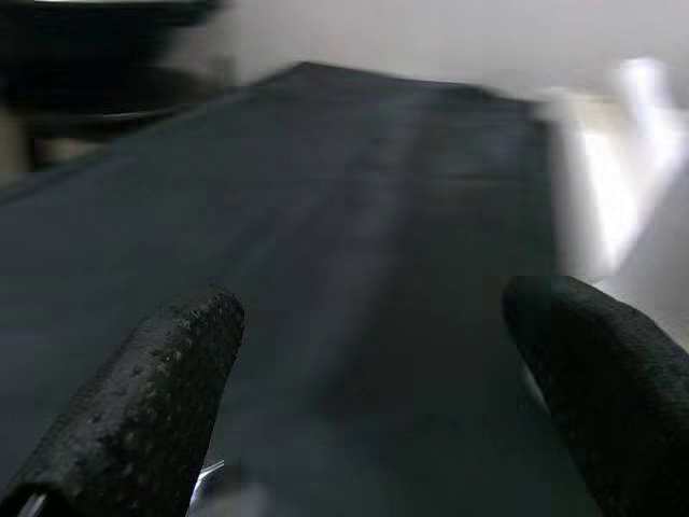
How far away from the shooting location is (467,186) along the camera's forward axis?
400mm

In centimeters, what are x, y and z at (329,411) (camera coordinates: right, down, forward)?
(-0.8, 6.5, 18.6)

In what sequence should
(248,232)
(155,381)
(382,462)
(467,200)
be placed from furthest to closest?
(467,200) → (248,232) → (382,462) → (155,381)

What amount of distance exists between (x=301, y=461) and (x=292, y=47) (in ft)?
2.538

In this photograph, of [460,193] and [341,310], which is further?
[460,193]

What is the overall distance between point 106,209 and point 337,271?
0.158 meters

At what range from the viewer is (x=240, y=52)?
0.808m

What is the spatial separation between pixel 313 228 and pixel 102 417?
0.249 m

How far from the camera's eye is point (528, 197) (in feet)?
1.306

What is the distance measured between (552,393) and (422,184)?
321 mm

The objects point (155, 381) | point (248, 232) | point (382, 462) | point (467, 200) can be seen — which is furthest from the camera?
point (467, 200)

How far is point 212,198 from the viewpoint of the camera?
316 millimetres

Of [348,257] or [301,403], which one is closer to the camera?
[301,403]

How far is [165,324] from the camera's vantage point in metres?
0.073

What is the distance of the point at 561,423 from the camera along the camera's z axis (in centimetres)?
8.0

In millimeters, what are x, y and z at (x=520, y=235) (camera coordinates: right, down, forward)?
(132, -17, 338)

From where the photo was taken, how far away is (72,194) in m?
0.295

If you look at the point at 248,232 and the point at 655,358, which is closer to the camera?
the point at 655,358

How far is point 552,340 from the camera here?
0.274ft

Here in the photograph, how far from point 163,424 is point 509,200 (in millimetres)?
374

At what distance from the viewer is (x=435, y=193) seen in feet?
1.243

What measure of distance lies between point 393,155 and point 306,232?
0.583 feet

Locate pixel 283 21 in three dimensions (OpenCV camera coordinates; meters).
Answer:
(-0.114, -0.416, 0.772)
